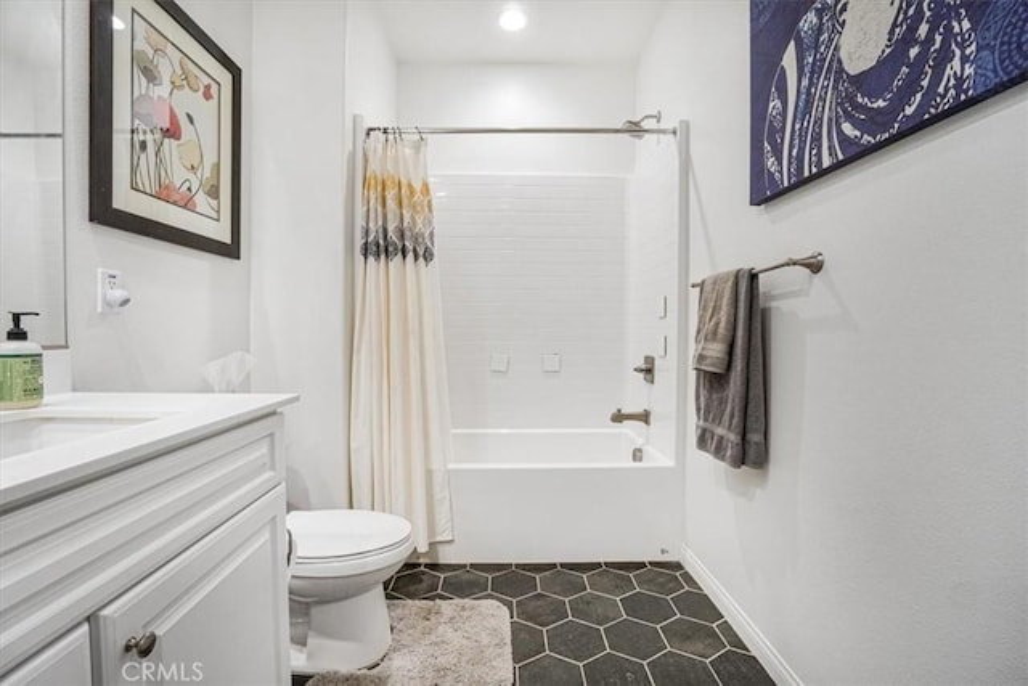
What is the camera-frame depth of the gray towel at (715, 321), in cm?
153.2
